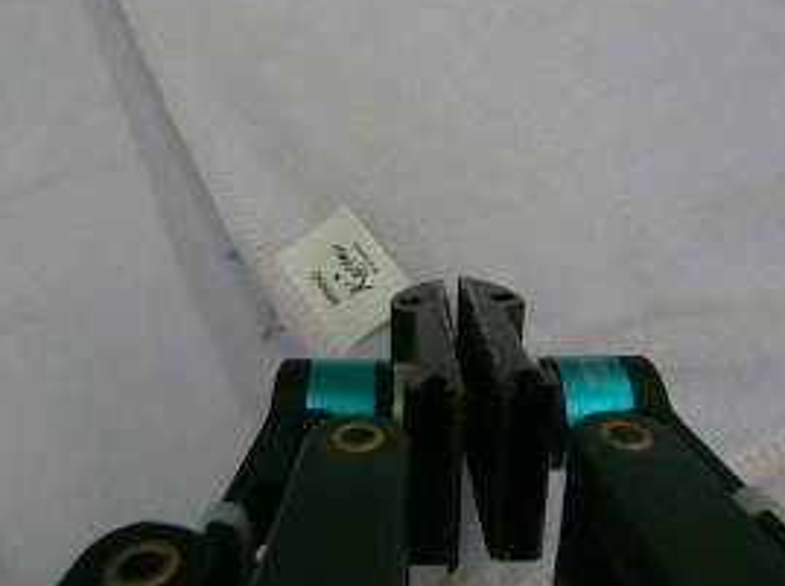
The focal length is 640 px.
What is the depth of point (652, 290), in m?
0.14
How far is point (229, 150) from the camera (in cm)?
17.8
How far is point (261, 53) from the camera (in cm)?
19.8
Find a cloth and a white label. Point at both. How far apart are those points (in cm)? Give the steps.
Cloth: at (684, 144), depth ~ 16.6 cm
White label: at (345, 272), depth ~ 15.4 cm
Difference in the image plane ~ 9.4 cm
Depth difference = 16.6 - 15.4 = 1.2 cm
Distance = sqrt(difference in the image plane**2 + depth difference**2) = sqrt(9.4**2 + 1.2**2) = 9.5 cm
